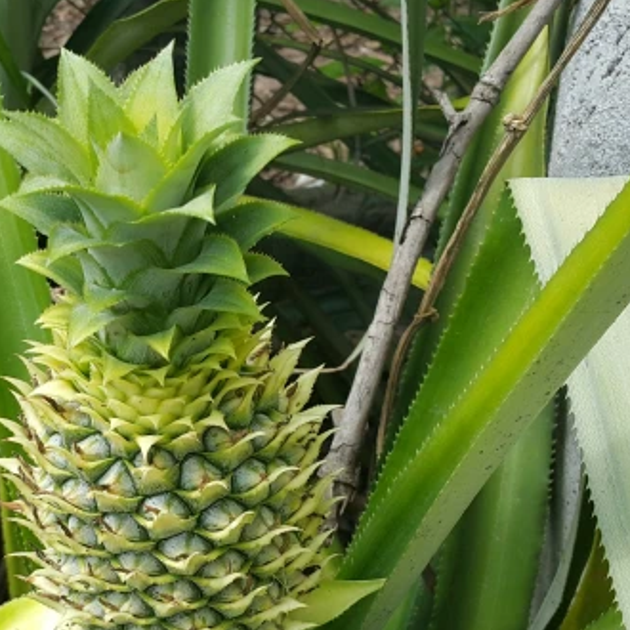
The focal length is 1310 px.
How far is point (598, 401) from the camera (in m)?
0.469
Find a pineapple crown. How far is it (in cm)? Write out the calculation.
Location: (146, 207)
Endpoints: (88, 62), (184, 359)
Size in pixels = √((184 - 88)² + (359 - 62)²) = 312 px
Actual size ≈ 10.0 cm
Distance = focal length × actual size / size in pixels = 1310 × 10.0 / 312 = 42.0 cm
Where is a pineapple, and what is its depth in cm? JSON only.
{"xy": [157, 411], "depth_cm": 42.5}
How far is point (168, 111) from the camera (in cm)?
42.4
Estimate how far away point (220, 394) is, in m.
0.427
